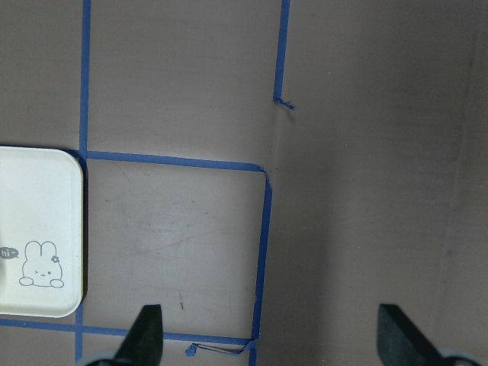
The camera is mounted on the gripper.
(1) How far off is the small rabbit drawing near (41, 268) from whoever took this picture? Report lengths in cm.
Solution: Around 47.0 centimetres
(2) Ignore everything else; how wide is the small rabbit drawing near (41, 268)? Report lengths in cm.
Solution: Around 4.9 centimetres
